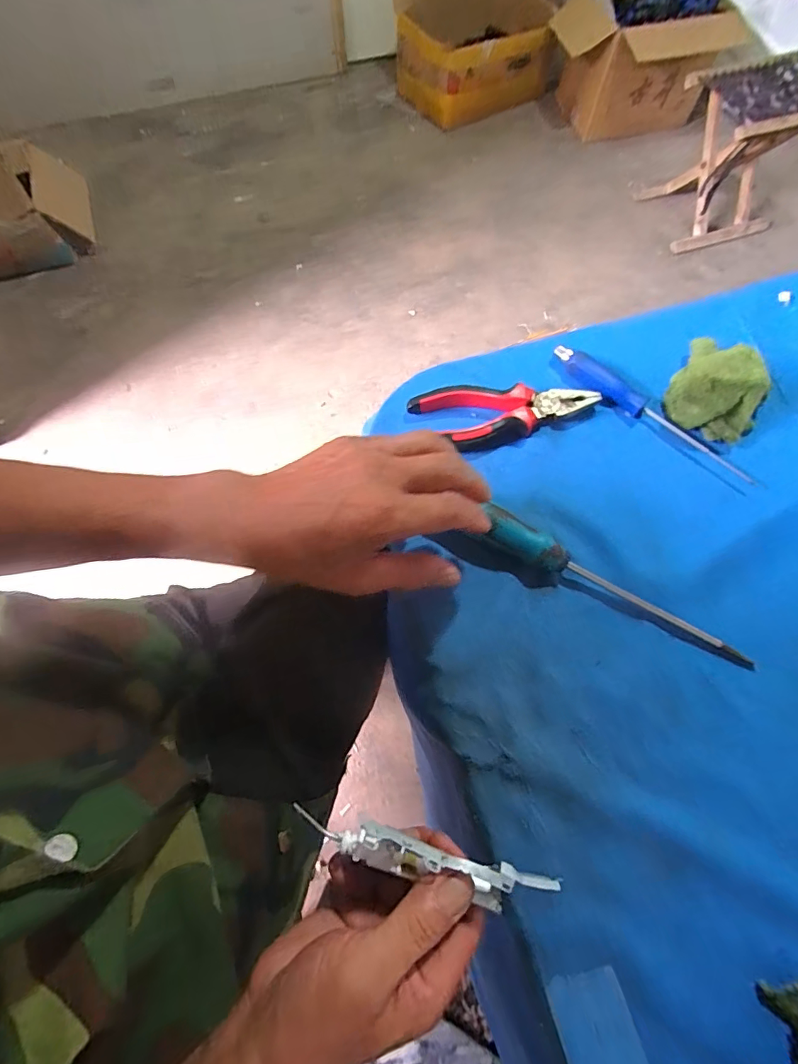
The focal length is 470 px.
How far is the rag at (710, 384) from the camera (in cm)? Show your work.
Edges: (747, 344), (701, 438)
True size parallel to the image plane ≈ 8.6 cm
Size in pixels = √((747 - 701)² + (438 - 344)²) = 105 px
Distance = focal length · true size / size in pixels = 470 · 8.6 / 105 = 38.5 cm
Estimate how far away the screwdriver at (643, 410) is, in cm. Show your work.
Edges: (558, 346), (750, 484)
True size parallel to the image plane ≈ 20.1 cm
Size in pixels = √((750 - 558)² + (484 - 346)²) = 236 px
Distance = focal length · true size / size in pixels = 470 · 20.1 / 236 = 40.0 cm
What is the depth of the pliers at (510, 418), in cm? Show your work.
Edges: (407, 412), (602, 398)
True size parallel to the image plane ≈ 16.5 cm
Size in pixels = √((602 - 407)² + (412 - 398)²) = 196 px
Distance = focal length · true size / size in pixels = 470 · 16.5 / 196 = 39.6 cm
